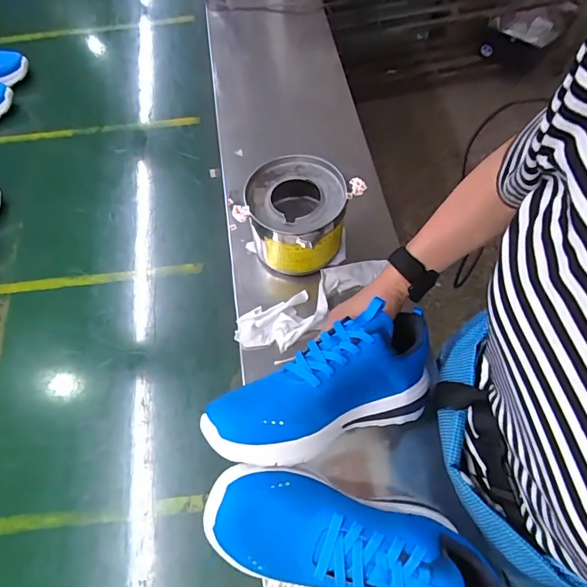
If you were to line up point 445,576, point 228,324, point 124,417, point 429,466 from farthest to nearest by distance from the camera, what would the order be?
point 228,324, point 124,417, point 429,466, point 445,576

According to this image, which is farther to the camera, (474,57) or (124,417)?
(474,57)

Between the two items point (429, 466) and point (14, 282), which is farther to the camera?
point (14, 282)

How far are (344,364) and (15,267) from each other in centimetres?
59.8

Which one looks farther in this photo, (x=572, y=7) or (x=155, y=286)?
(x=572, y=7)

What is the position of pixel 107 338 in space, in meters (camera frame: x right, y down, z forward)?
(-0.285, 0.068, 0.639)

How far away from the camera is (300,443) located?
38.1 centimetres

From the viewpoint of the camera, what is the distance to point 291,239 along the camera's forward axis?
0.56m

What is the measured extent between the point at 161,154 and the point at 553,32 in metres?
1.61

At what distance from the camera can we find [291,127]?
59.55 inches

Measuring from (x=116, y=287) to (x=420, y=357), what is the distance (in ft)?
1.60

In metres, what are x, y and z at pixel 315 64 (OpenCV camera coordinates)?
(0.071, -0.756, 1.407)

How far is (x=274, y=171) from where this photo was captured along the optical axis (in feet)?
2.02

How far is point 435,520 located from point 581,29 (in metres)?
2.03

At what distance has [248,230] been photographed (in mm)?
675

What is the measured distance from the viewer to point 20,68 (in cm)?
87.6

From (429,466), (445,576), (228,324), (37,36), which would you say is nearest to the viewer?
(445,576)

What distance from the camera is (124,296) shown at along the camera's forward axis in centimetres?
67.2

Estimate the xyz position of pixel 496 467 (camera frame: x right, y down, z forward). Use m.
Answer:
(0.184, 0.158, 0.390)

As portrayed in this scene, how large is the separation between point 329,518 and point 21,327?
552mm

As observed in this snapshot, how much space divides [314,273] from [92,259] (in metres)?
0.38

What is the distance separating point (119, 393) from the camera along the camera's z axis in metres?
0.60

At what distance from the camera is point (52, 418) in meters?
0.58
